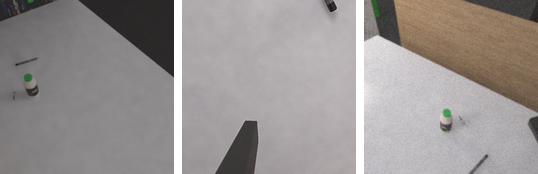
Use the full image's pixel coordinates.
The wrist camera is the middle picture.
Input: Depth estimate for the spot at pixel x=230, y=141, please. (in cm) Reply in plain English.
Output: The distance between the lens and the spot at pixel x=230, y=141 is 38.5 centimetres.
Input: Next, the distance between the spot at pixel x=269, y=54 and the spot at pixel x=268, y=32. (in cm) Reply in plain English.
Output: In the real scene, the spot at pixel x=269, y=54 and the spot at pixel x=268, y=32 are separated by 3.1 centimetres, point to point.
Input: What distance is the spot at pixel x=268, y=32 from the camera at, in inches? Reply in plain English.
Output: The camera sees the spot at pixel x=268, y=32 at a depth of 13.2 inches.
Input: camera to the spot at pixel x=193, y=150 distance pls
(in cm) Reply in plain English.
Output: Along the camera's viewing axis, the spot at pixel x=193, y=150 is 38.5 centimetres out.
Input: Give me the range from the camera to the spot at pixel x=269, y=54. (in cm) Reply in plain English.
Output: The spot at pixel x=269, y=54 appears at a camera distance of 34.5 centimetres.
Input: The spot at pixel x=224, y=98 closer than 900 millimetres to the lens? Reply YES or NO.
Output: YES
